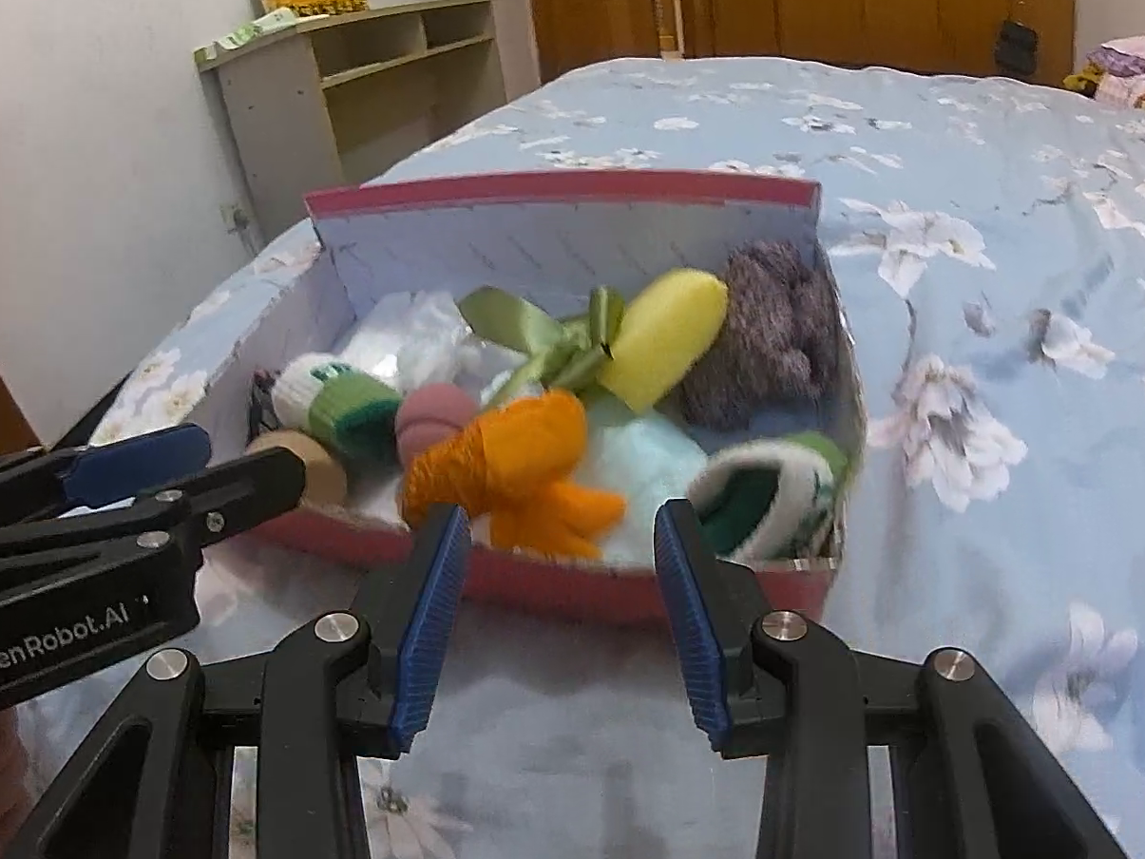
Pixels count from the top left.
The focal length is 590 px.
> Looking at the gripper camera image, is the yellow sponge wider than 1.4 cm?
Yes.
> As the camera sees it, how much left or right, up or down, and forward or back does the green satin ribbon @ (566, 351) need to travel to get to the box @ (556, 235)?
0.5 cm left, 5.9 cm up, 6.3 cm forward.
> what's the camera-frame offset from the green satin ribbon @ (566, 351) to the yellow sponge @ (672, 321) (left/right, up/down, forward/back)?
3.8 cm right, 1.0 cm up, 1.5 cm back.
